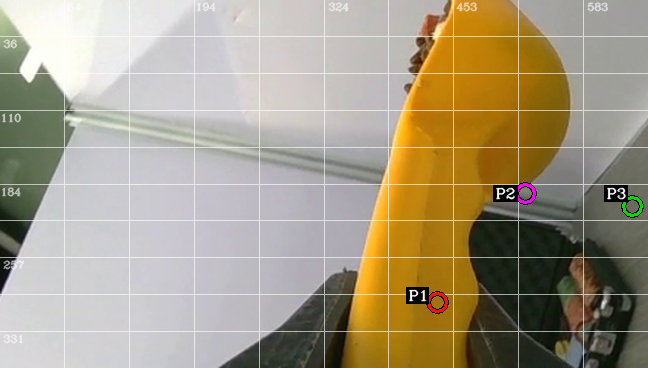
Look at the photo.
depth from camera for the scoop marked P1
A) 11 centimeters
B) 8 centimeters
A
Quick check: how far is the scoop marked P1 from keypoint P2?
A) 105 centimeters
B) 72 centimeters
A
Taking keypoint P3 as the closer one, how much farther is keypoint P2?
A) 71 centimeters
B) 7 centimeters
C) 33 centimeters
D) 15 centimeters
C
